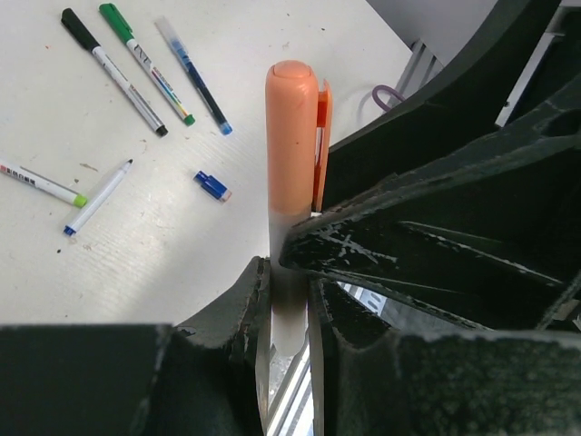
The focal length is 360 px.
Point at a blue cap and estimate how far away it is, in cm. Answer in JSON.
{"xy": [214, 188], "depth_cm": 36.3}
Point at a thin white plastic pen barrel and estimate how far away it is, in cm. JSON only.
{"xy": [102, 195], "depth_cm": 31.4}
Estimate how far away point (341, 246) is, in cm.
10.7
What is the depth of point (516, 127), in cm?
9.3
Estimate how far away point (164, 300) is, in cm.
32.7
